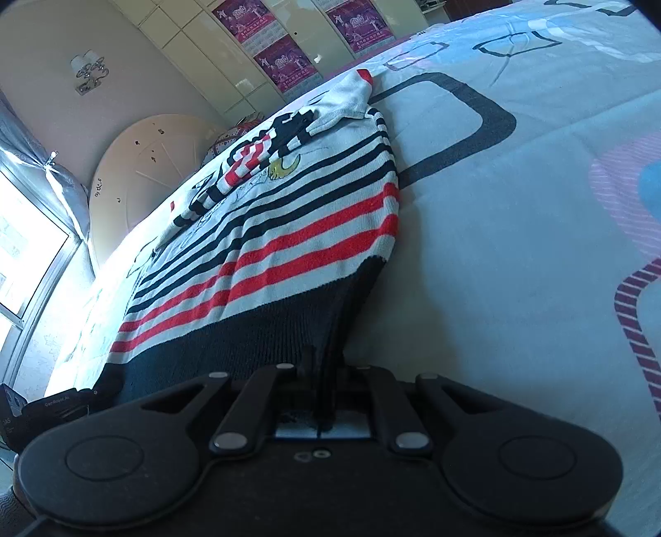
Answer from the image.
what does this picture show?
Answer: a striped knit sweater in white, black and red is spread out on a bed, seen from just behind a black gripper.
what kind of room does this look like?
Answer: a bedroom
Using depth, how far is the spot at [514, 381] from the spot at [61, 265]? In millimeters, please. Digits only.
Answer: 1634
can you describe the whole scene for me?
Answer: a long-sleeved knit top with stripes lies on a bed covered by a pale blue patterned sheet, with a black gripper in the foreground. there's a rounded cream headboard, a bright window with a curtain on the left, and a light fixture on the wall. tall cream panels with purple-pink posters are in the background.
